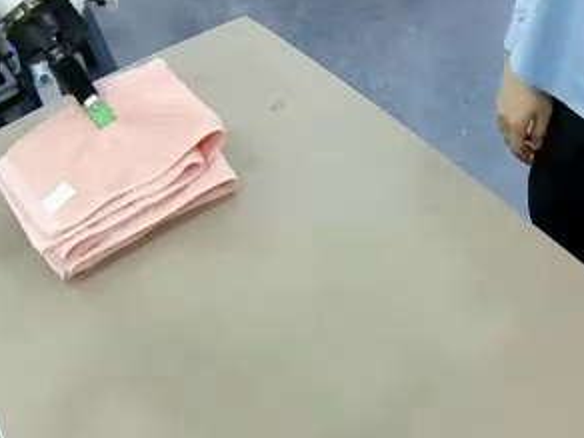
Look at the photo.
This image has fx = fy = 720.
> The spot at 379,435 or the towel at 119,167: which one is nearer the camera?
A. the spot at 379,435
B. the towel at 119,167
A.
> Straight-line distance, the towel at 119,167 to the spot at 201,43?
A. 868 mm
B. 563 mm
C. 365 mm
C.
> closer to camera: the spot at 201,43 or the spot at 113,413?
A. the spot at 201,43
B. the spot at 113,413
B.
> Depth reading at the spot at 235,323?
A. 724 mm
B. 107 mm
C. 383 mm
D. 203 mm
A.
